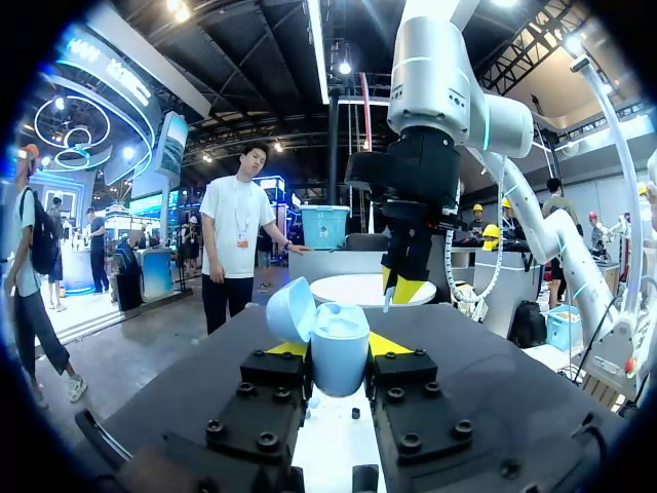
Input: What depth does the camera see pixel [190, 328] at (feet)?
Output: About 5.7 ft.
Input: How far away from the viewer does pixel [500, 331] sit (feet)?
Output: About 4.8 ft.
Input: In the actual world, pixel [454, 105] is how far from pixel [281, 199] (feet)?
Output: About 18.1 ft.
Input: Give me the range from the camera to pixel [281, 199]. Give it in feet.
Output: About 17.4 ft.
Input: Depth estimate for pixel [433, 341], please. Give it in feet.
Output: About 1.3 ft.
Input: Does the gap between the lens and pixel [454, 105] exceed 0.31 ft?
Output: Yes.
